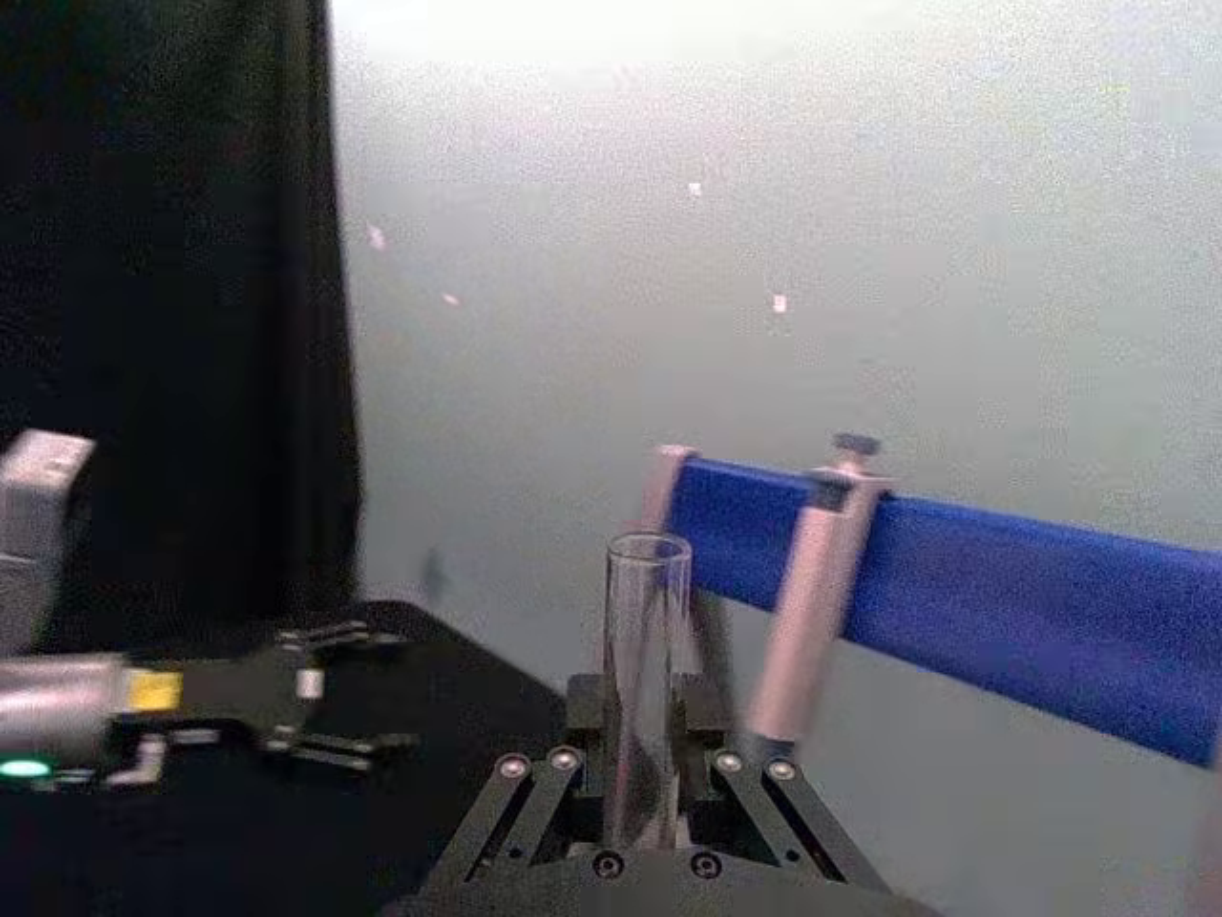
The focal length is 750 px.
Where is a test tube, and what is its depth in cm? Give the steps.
Position in the image: (646, 791)
Edges: (604, 688), (671, 692)
Apparent span = sqrt((671 - 604)^2 + (692 - 688)^2) = 67 px
Physical span ≈ 1.3 cm
Distance = focal length * physical span / apparent span = 750 * 1.3 / 67 = 14.6 cm
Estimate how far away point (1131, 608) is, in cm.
25.6
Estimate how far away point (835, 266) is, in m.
0.458
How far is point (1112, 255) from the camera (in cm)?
34.8
